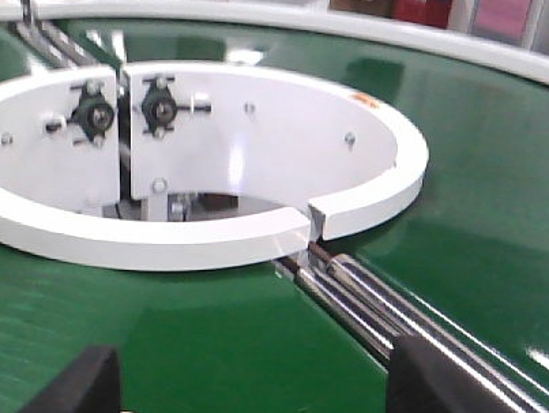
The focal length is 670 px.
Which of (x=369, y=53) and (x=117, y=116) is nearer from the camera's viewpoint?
(x=117, y=116)

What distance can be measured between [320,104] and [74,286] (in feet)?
2.001

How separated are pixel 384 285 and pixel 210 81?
600mm

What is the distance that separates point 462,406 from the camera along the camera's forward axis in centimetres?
9.1

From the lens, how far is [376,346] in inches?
23.38

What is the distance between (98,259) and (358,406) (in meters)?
0.285

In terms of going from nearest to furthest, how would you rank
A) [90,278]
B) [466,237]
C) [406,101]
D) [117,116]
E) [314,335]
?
[314,335] → [90,278] → [466,237] → [117,116] → [406,101]

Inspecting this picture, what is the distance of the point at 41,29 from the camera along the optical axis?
4.679 feet

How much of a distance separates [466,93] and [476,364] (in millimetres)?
817

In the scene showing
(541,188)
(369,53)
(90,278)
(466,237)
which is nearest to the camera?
(90,278)

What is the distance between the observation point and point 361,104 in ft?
3.474

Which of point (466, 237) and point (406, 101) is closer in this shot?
point (466, 237)

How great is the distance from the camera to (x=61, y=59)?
4.159 ft

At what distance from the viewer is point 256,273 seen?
676mm

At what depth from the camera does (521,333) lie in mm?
637

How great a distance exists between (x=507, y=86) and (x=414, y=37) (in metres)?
0.297

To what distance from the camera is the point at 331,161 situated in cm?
110.9

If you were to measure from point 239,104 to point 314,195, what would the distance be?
0.206 metres

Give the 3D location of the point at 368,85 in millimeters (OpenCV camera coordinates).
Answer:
(180, -232, 1298)

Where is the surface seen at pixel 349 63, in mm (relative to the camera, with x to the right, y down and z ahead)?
(157, -299, 1419)

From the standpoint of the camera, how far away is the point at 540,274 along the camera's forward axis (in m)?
0.732

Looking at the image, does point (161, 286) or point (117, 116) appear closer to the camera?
point (161, 286)

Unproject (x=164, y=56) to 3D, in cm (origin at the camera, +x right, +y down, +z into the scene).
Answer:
(-22.2, -30.3, 135.8)
